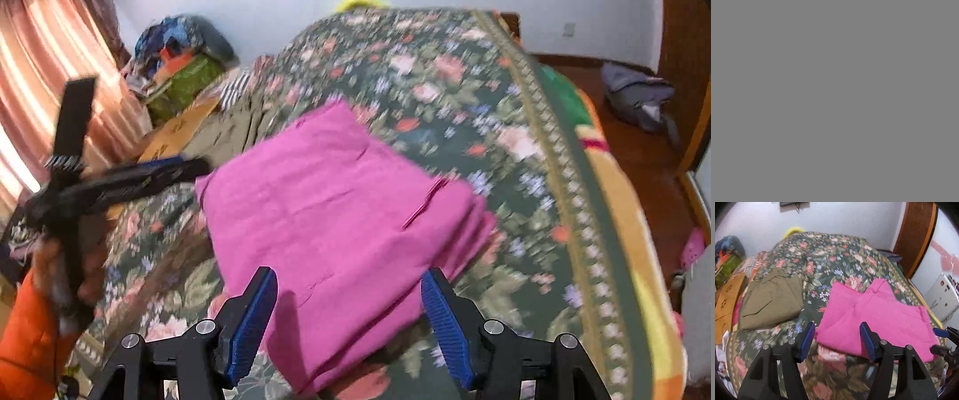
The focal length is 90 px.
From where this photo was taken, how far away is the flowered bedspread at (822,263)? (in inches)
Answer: approx. 11.7in
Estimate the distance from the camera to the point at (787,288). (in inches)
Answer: approx. 9.4in
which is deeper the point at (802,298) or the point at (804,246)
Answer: the point at (804,246)
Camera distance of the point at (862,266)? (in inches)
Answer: approx. 12.5in
